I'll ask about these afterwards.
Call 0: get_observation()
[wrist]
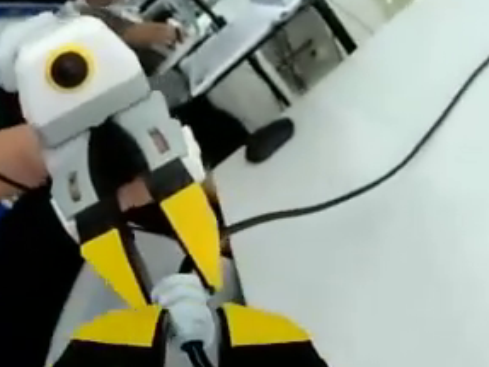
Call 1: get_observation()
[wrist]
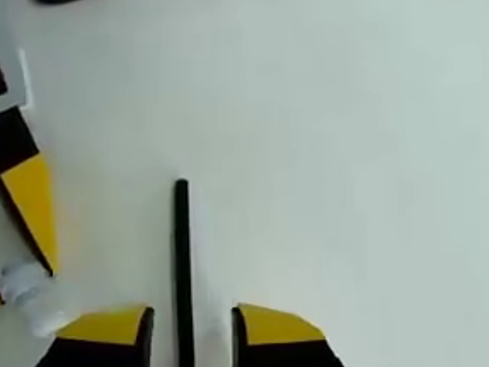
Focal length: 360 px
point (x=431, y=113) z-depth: 21.9cm
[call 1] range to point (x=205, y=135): 18.8cm
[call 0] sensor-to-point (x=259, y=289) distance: 39.7cm
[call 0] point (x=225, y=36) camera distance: 83.3cm
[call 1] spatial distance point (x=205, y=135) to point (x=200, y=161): 1.6cm
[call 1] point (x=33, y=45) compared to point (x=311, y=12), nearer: Point (x=33, y=45)
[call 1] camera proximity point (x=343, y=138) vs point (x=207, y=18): Point (x=343, y=138)
